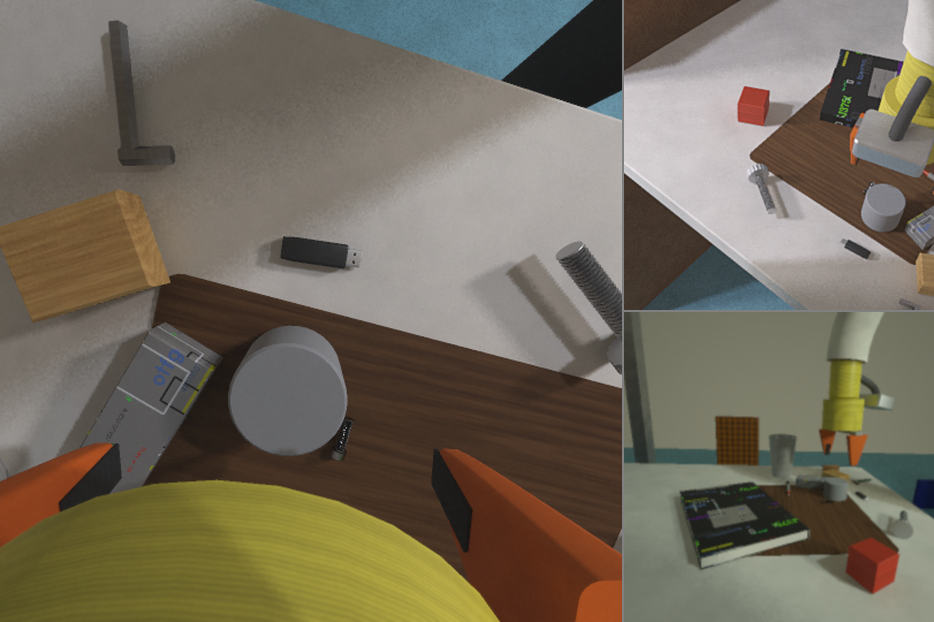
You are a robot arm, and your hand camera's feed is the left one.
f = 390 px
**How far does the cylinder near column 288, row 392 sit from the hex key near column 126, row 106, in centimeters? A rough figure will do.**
about 14 centimeters

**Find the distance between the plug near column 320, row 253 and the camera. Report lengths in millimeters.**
about 177 millimeters

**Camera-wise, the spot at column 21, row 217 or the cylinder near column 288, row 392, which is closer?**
the cylinder near column 288, row 392

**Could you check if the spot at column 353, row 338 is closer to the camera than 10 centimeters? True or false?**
false

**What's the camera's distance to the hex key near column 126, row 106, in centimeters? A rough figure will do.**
about 17 centimeters

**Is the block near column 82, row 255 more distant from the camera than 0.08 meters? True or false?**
true

